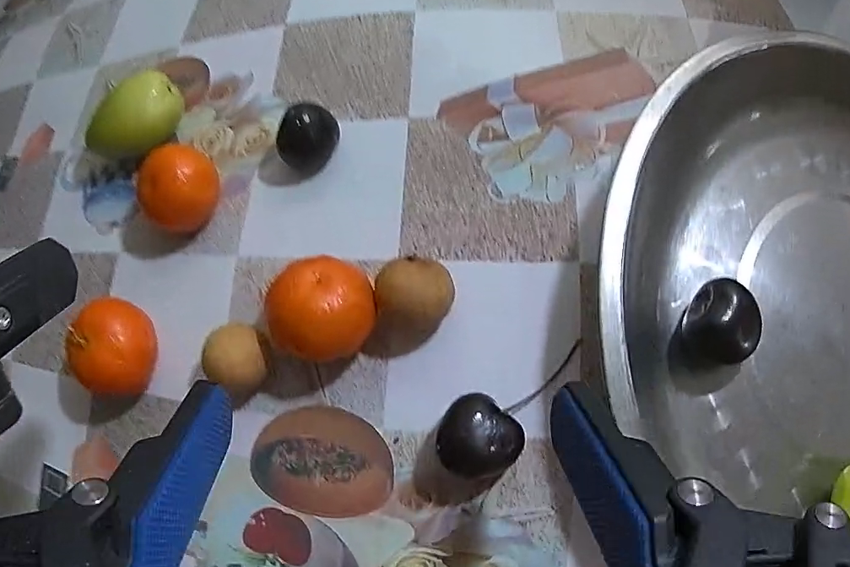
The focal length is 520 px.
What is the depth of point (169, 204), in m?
0.20
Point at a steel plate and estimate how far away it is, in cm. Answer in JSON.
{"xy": [785, 165], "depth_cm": 17.1}
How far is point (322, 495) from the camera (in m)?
0.17
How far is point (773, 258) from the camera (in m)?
0.16
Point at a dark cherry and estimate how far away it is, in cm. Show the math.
Location: (306, 134)
Edges: (291, 167), (321, 106)
Size in the image = √((321 − 291)² + (167 − 106)²) = 68 px
Real size ≈ 2.8 cm
Distance from the camera = focal length × real size ÷ size in the image = 520 × 2.8 ÷ 68 = 21.4 cm
